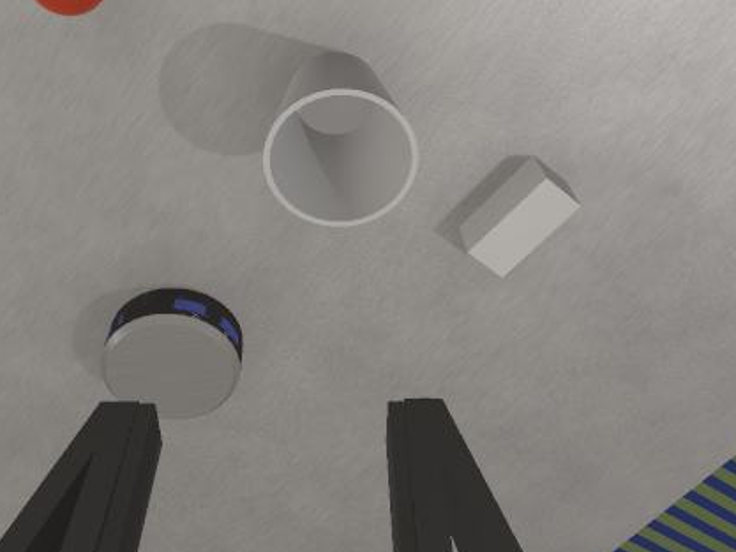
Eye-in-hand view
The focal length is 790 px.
The Euclidean distance from the gripper fingertips to the cup near [339, 145] is 34.5cm.
The Euclidean distance from the gripper fingertips to the block near [518, 216] is 37.0cm.
The Euclidean distance from the gripper fingertips to the can near [173, 353] is 40.0cm.
